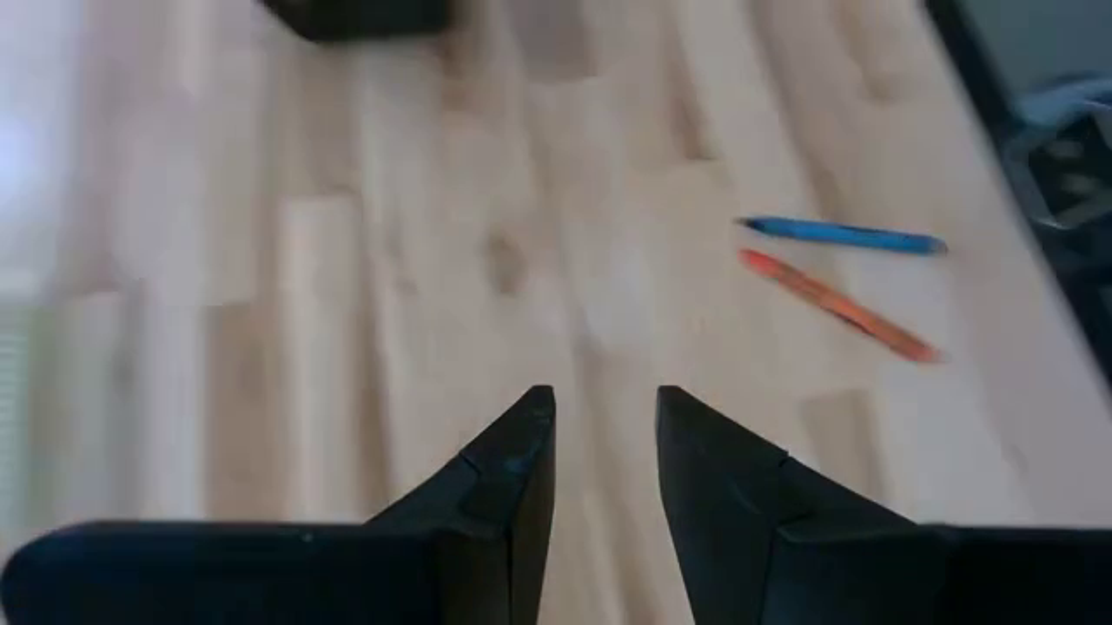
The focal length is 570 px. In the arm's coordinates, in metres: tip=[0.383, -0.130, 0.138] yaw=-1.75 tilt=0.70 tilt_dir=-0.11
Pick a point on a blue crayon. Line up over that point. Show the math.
Blue crayon: at (808, 231)
Where the gripper would land: (605, 474)
Offset right in the picture ≈ 0.101 m
Offset up in the picture ≈ 0.110 m
Picture right, in the arm's axes = (cos(yaw), sin(yaw)) = (cos(-1.75), sin(-1.75)) = (-0.178, -0.984)
Picture up, in the arm's axes = (-sin(yaw), cos(yaw)) = (0.984, -0.178)
Move = offset right * picture right + offset up * picture up = 0.101 * (-0.178, -0.984) + 0.110 * (0.984, -0.178) = (0.090, -0.119) m
Goal = tip + move = (0.383, -0.130) + (0.090, -0.119) = (0.473, -0.249) m
Length of the move = sqrt(0.090^2 + (-0.119)^2) = 0.149 m
Lined up before the move (within 0.02 m)? 0.149 >= 0.02, so no
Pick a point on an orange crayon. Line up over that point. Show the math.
Orange crayon: at (900, 341)
Where the gripper would land: (605, 474)
Offset right in the picture ≈ 0.136 m
Offset up in the picture ≈ 0.056 m
Picture right, in the arm's axes = (cos(yaw), sin(yaw)) = (cos(-1.75), sin(-1.75)) = (-0.178, -0.984)
Picture up, in the arm's axes = (-sin(yaw), cos(yaw)) = (0.984, -0.178)
Move = offset right * picture right + offset up * picture up = 0.136 * (-0.178, -0.984) + 0.056 * (0.984, -0.178) = (0.031, -0.144) m
Goal = tip + move = (0.383, -0.130) + (0.031, -0.144) = (0.414, -0.274) m
Length of the move = sqrt(0.031^2 + (-0.144)^2) = 0.147 m
Lined up before the move (within 0.02 m)? 0.147 >= 0.02, so no
